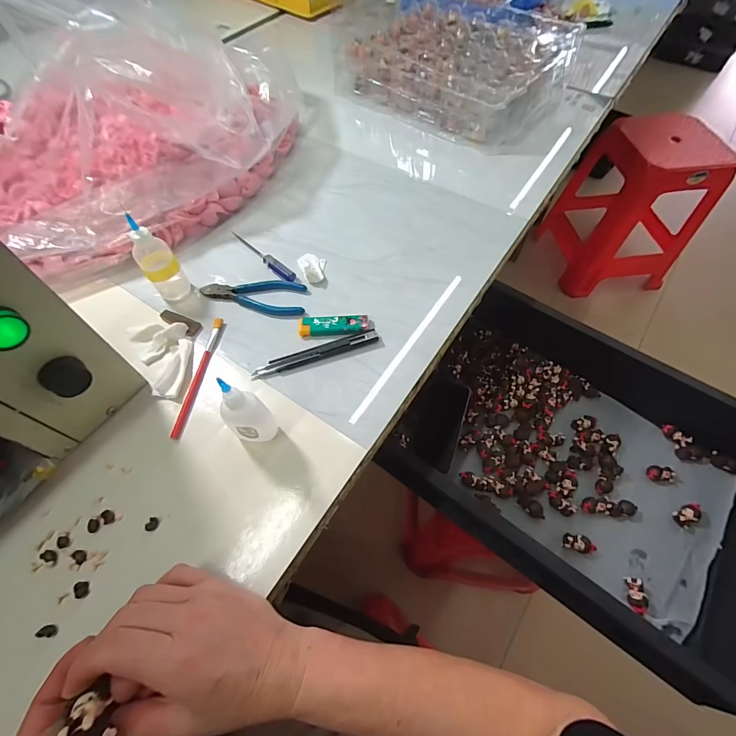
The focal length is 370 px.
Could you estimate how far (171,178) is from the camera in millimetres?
474

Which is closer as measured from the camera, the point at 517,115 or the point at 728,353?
the point at 517,115

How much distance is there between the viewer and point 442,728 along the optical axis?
0.790ft

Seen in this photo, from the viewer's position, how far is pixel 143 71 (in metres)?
0.404

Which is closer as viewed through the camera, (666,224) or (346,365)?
(346,365)

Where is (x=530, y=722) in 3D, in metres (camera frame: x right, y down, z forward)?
(0.107, 0.232, 0.242)

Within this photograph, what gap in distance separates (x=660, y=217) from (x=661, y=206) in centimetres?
3.7

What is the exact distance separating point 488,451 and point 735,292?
4.516ft

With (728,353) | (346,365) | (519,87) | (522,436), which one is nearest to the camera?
(346,365)

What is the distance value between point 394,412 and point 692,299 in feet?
5.179

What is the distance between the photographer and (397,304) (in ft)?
1.463

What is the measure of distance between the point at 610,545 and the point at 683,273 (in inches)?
51.71

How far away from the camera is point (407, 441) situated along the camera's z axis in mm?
654

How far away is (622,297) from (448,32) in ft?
4.076

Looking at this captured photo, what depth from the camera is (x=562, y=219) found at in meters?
1.414

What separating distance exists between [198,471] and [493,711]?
295 mm

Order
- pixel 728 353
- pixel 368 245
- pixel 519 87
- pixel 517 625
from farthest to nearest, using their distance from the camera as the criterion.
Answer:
pixel 728 353 > pixel 517 625 > pixel 519 87 > pixel 368 245

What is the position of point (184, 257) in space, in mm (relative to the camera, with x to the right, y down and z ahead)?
(-237, -143, 475)

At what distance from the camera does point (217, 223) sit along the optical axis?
0.508 m

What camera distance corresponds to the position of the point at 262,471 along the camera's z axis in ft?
1.146

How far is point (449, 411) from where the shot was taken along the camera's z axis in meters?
0.697

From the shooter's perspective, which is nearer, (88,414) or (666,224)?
(88,414)

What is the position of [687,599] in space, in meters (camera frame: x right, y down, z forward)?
(0.468, 0.339, 0.540)
